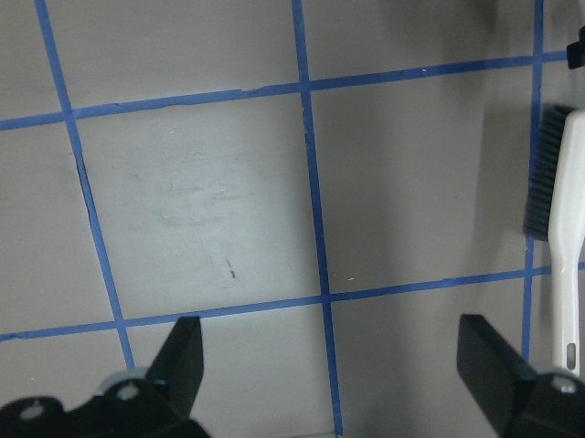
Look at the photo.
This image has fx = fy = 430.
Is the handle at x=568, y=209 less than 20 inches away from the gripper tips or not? Yes
